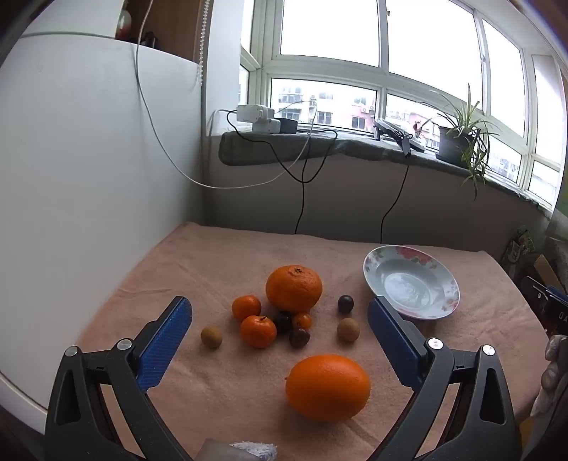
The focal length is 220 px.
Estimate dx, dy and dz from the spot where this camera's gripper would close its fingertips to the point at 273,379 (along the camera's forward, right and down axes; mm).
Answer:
(63, -6, 116)

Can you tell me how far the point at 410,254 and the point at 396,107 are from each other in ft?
3.815

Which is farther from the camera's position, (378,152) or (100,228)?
(378,152)

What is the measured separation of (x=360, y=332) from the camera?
0.251 meters

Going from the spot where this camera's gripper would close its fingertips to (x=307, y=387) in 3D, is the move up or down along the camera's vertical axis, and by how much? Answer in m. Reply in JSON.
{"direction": "down", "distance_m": 0.088}

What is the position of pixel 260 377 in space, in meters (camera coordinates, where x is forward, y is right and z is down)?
(0.195, -0.020, 0.150)

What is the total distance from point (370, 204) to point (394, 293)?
30.0 cm

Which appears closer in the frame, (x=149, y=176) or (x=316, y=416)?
(x=316, y=416)

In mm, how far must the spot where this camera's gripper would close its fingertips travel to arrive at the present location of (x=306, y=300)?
134

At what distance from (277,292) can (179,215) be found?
331 mm

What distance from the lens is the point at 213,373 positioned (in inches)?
7.60

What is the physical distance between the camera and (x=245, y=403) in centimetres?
16.6

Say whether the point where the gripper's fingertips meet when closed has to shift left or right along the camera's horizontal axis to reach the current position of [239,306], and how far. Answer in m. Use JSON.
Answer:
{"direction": "left", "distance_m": 0.050}

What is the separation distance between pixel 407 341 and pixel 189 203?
529 millimetres

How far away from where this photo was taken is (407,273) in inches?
13.48

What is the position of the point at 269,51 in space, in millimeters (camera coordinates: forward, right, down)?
(920, -62, -1059)

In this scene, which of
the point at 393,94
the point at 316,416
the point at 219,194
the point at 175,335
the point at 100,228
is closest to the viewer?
the point at 175,335

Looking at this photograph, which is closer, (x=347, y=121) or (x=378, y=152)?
(x=378, y=152)

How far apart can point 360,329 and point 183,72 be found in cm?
58.2

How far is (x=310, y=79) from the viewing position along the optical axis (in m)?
1.017

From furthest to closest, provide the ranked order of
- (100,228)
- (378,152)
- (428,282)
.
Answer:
(378,152)
(428,282)
(100,228)

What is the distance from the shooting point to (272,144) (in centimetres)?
50.3

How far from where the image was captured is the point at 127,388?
4.2 cm

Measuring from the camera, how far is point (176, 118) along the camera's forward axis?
37.7 centimetres

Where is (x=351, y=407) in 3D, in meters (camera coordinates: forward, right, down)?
(0.130, 0.058, 0.140)

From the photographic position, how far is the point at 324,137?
497 millimetres

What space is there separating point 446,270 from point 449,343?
0.145 meters
